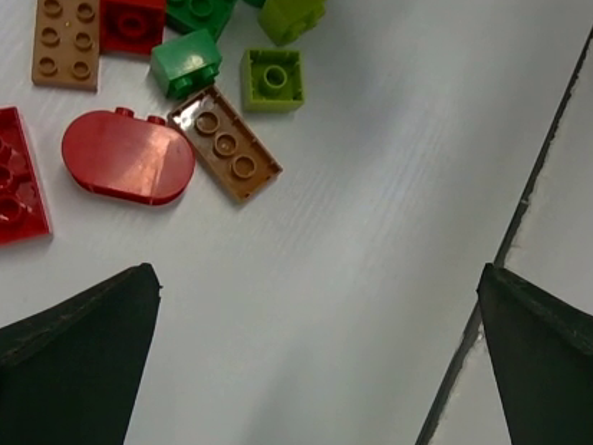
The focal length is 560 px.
is the robot's gripper to the right of the green brick near column 200, row 3?
a) Yes b) No
=> a
Relative to the photo, should the green lego near column 270, row 73 be pushed down or up so it arrives at the green brick near column 200, row 3?
a) down b) up
=> b
would sliding the gripper to the right take it further from the green lego near column 270, row 73?
a) Yes b) No
=> a
If the gripper moves 5 inches straight forward, do its fingertips undershoot the position level with the green brick near column 200, row 3?
a) Yes b) No
=> a
